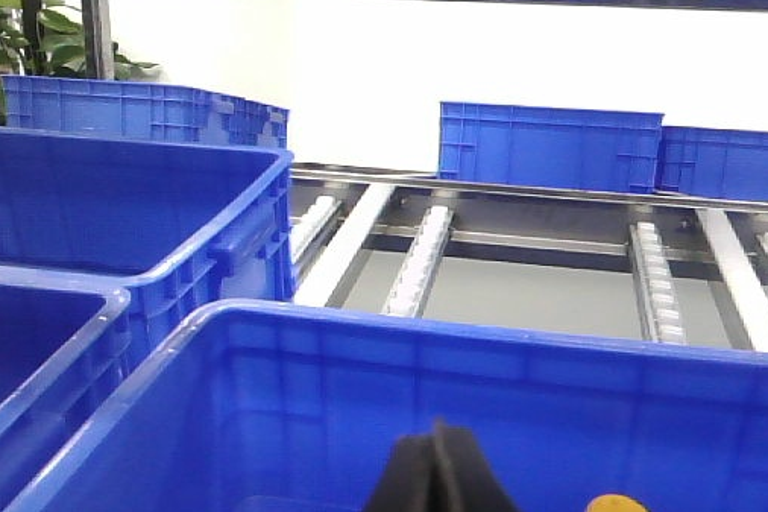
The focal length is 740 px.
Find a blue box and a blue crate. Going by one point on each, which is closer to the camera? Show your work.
Blue box: at (152, 111), depth ≈ 151.7 cm
Blue crate: at (219, 476), depth ≈ 50.3 cm
Depths: 50.3 < 151.7
Closer: blue crate
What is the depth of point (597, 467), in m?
0.478
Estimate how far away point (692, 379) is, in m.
0.438
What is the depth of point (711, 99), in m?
1.800
